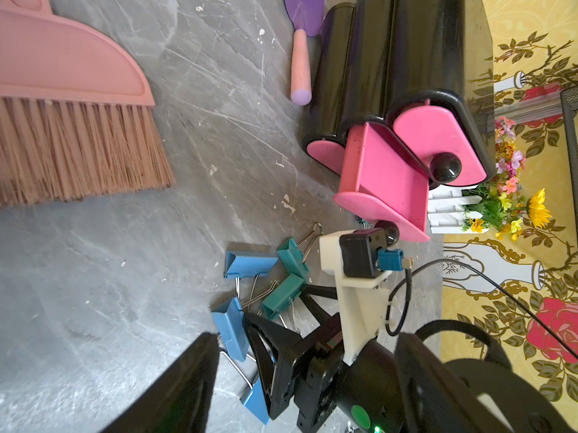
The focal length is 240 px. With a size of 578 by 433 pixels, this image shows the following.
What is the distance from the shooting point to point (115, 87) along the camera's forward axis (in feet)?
0.61

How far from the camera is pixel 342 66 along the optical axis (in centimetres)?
29.4

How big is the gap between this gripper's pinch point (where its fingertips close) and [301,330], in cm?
23.0

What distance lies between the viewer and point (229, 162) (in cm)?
25.3

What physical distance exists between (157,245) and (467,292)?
2.572 ft

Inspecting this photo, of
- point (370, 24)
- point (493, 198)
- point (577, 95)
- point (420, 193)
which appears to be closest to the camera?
point (370, 24)

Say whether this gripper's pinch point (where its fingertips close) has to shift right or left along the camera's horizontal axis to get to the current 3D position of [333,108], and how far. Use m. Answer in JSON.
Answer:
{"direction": "right", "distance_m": 0.048}

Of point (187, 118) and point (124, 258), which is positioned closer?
point (124, 258)

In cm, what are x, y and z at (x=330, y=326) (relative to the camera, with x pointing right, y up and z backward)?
(3.5, -8.6, -20.3)

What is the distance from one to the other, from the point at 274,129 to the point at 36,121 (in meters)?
0.20

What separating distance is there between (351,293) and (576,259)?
0.70 metres

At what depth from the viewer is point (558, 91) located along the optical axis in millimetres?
577

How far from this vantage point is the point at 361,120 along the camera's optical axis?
0.24 meters

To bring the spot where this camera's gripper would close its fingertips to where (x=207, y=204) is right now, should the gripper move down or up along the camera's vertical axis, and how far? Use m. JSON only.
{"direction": "up", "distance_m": 0.060}

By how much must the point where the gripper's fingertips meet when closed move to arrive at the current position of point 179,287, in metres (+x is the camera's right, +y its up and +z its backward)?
(-0.100, -0.009, -0.122)

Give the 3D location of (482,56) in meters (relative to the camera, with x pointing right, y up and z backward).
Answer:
(0.220, 0.170, -0.256)

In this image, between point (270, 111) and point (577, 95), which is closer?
point (270, 111)

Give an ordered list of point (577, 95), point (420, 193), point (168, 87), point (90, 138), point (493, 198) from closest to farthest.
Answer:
1. point (90, 138)
2. point (168, 87)
3. point (420, 193)
4. point (493, 198)
5. point (577, 95)

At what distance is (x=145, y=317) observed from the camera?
0.20 metres

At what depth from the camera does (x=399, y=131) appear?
22.8cm

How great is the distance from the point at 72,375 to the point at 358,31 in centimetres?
39.1

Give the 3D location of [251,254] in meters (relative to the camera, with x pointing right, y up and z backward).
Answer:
(-0.038, -0.036, -0.253)

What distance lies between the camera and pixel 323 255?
7.45 inches

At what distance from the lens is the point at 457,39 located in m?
0.20

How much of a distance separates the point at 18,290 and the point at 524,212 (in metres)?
0.71

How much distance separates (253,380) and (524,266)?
717 millimetres
